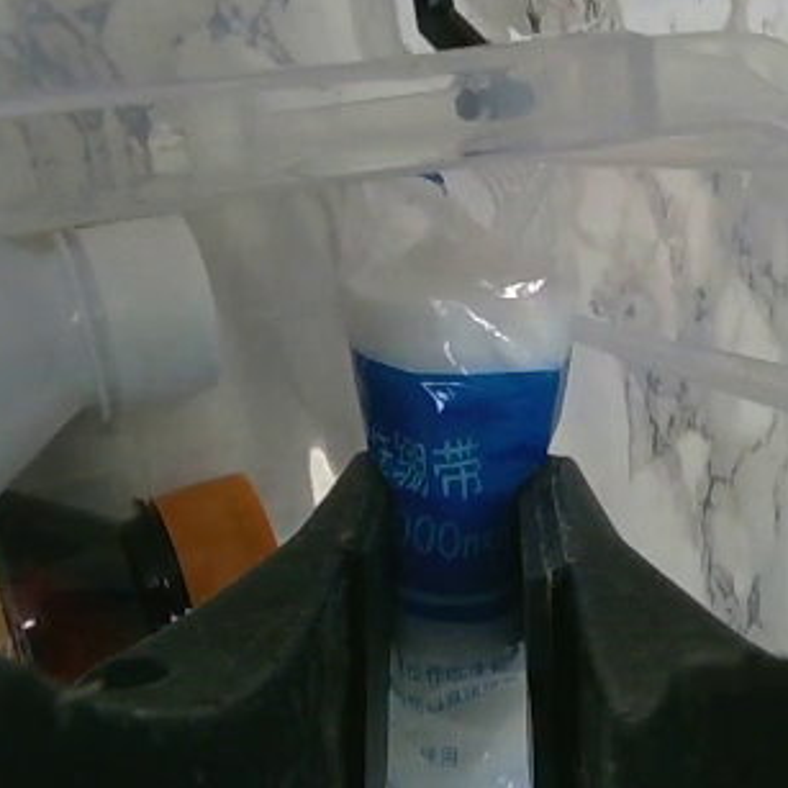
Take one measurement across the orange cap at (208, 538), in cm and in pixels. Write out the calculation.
True size: about 1.7 cm
Endpoints: (175, 552), (268, 516)
Apparent size = sqrt((268 - 175)^2 + (552 - 516)^2) = 100 px
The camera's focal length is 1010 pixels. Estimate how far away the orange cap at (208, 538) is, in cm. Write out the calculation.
Distance = focal length * true size / apparent size = 1010 * 1.7 / 100 = 17.2 cm
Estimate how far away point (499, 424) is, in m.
0.13
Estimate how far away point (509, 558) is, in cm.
13.3
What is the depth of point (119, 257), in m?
0.14
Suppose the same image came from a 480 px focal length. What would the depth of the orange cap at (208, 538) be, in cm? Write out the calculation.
Distance = focal length * true size / apparent size = 480 * 1.7 / 100 = 8.2 cm
